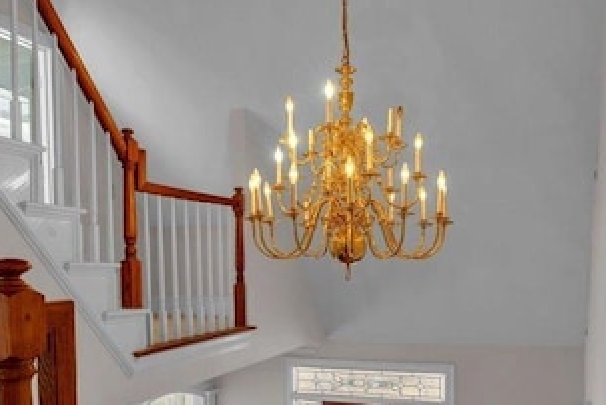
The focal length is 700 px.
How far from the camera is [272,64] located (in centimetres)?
465

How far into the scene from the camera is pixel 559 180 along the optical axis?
455cm

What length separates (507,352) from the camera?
5868mm

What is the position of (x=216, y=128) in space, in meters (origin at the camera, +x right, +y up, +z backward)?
(-0.61, 0.51, -5.17)

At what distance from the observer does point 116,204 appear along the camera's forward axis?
18.8 feet

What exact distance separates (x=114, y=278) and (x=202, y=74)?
2009 mm

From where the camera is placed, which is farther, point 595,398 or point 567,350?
point 567,350

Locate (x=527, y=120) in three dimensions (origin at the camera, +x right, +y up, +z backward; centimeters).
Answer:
(139, 50, -432)

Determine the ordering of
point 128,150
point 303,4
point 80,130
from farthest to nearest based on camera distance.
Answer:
point 80,130 → point 303,4 → point 128,150

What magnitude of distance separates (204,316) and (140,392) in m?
0.88

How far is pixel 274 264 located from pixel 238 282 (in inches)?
24.0

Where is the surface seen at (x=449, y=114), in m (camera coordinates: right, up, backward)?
(0.93, 0.54, -4.45)

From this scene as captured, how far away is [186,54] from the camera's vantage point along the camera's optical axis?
192 inches

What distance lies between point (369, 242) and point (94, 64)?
3222 millimetres

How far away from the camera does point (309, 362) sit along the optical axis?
21.3ft

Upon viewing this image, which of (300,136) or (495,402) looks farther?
(495,402)

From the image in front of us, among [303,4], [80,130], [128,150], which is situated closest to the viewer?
[128,150]

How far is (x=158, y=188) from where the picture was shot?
3.74 m

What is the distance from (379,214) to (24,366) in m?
1.81

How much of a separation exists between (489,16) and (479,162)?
1.01m

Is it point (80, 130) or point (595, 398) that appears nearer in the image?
point (595, 398)

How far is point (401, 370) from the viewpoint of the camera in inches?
243

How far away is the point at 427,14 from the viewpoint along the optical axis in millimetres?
4081
